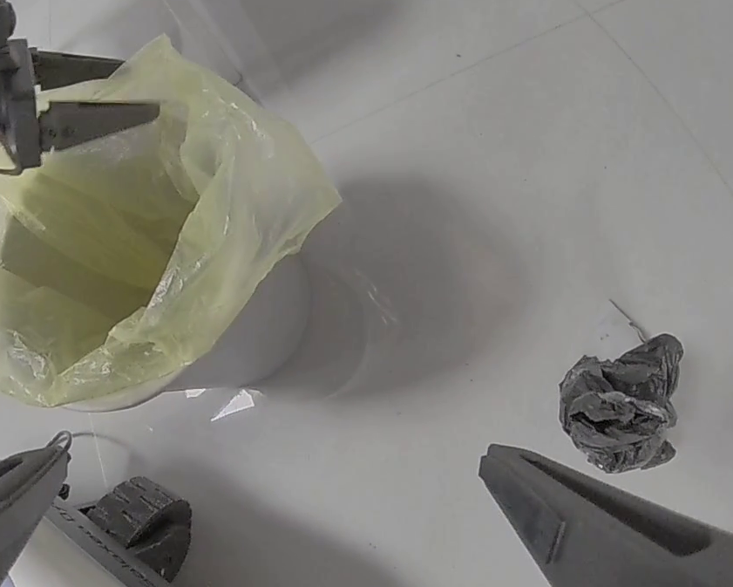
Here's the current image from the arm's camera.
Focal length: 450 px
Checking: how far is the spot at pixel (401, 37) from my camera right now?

approx. 53.2 centimetres

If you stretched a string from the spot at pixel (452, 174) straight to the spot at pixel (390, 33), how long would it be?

approx. 21.9 centimetres

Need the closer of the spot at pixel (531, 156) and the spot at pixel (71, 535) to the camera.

the spot at pixel (71, 535)

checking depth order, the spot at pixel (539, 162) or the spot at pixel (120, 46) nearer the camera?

the spot at pixel (539, 162)

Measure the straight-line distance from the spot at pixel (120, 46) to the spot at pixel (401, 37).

approx. 49.0 centimetres

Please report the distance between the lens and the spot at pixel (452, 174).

approx. 48.5 centimetres

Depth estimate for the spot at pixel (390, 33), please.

approx. 53.6 centimetres

